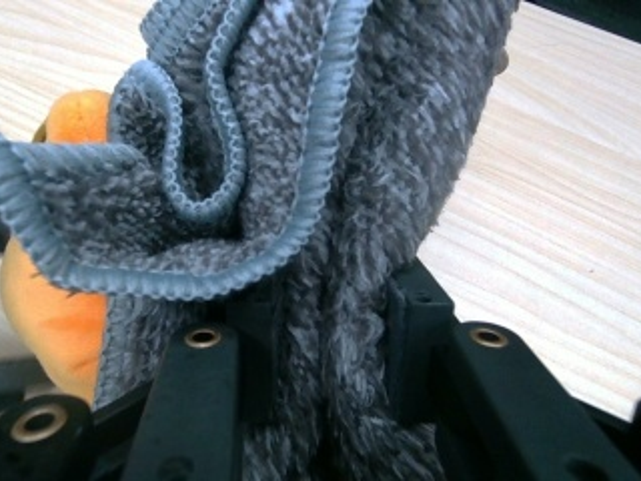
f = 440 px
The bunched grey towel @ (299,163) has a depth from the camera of 76 millimeters.
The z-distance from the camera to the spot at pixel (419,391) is 80 millimeters.
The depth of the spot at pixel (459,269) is 236 millimeters.
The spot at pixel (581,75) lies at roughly 324 millimeters from the camera.
